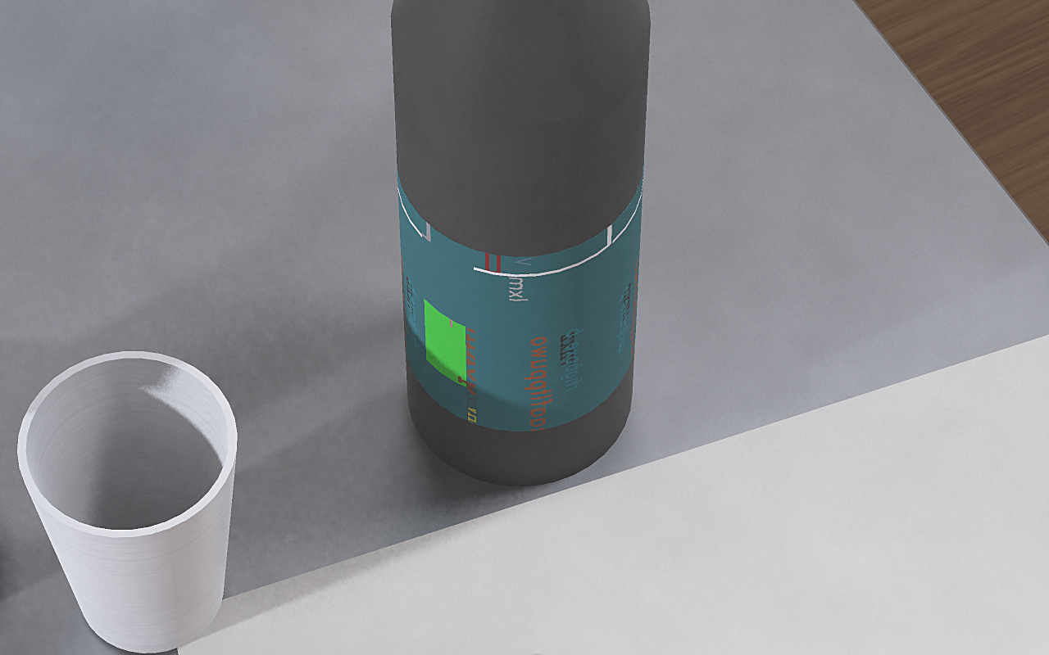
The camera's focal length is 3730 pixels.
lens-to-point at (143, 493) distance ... 1.40 metres
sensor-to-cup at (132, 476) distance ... 1.39 metres
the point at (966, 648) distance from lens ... 1.39 metres
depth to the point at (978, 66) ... 2.46 metres
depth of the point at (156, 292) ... 1.48 metres
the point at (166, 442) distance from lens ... 1.37 metres
